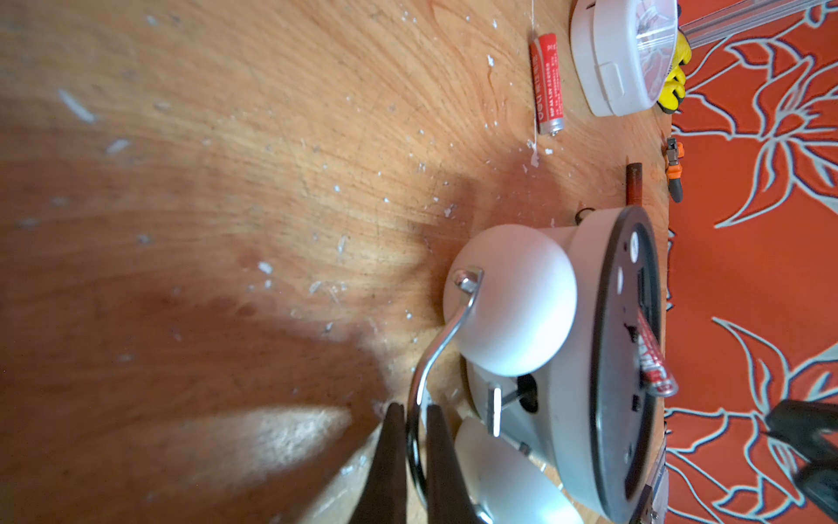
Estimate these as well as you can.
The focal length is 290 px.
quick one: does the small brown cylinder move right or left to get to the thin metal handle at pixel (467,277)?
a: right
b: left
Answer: b
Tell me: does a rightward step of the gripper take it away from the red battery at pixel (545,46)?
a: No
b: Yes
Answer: a
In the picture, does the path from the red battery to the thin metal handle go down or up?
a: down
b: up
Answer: a
